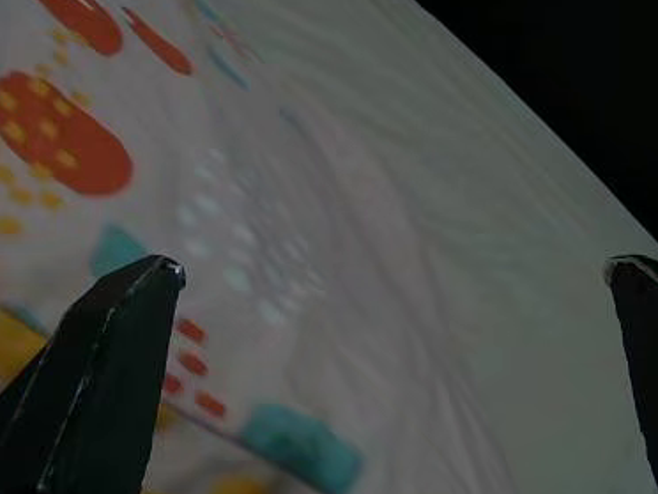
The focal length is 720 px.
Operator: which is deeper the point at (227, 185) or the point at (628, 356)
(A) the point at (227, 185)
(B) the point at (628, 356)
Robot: (A)
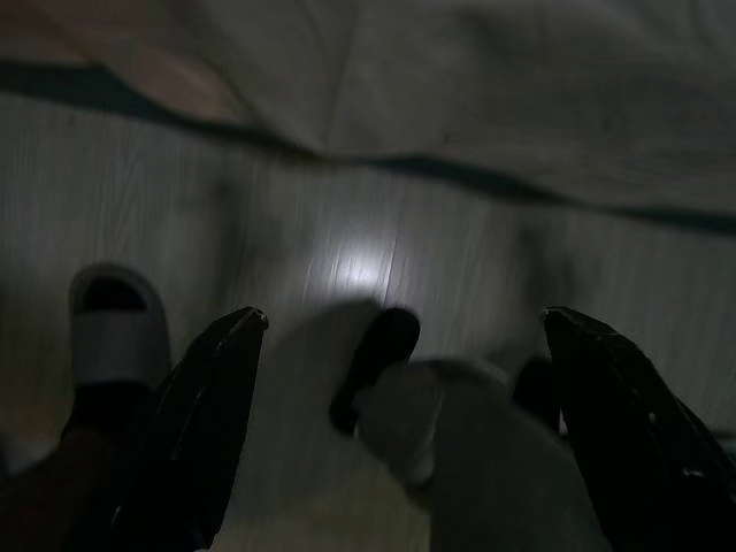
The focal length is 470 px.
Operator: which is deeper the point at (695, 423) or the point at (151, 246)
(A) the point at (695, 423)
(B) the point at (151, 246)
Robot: (B)
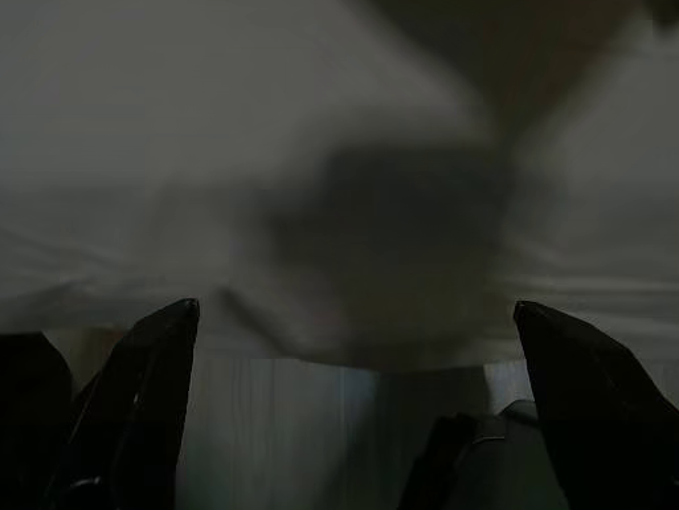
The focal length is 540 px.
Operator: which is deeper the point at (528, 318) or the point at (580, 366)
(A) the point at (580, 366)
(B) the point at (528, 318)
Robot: (B)
